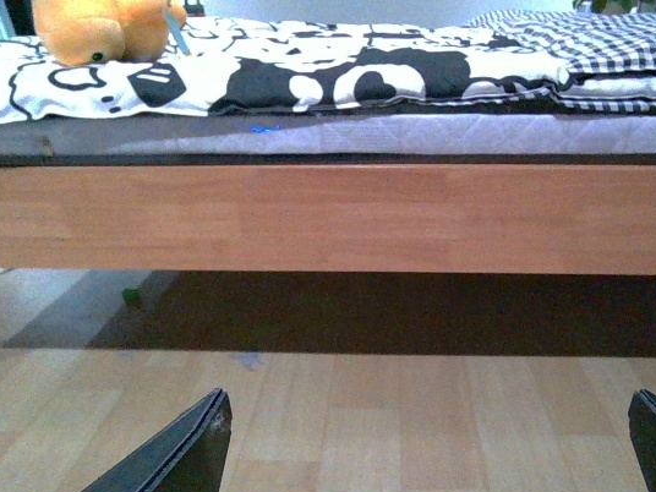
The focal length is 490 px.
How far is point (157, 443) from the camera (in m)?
0.081
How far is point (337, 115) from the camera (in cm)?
66.8
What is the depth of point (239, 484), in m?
0.711
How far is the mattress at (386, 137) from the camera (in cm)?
64.5
